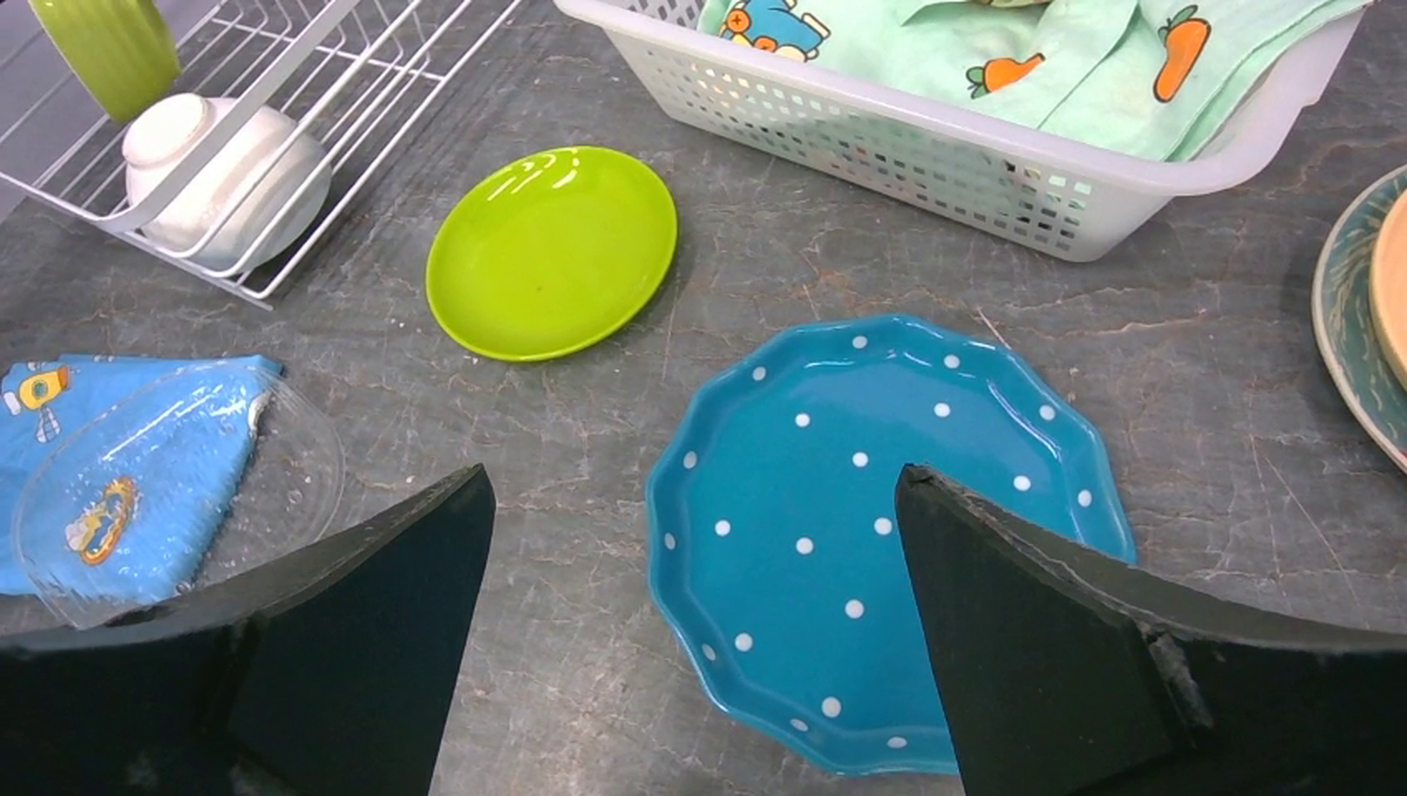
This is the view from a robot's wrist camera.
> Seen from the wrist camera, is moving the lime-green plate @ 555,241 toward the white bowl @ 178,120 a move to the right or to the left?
left
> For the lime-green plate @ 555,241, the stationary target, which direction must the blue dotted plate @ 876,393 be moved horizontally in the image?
left
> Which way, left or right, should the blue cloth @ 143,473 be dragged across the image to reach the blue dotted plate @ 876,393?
right
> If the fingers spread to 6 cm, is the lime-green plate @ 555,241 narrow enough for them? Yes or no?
no
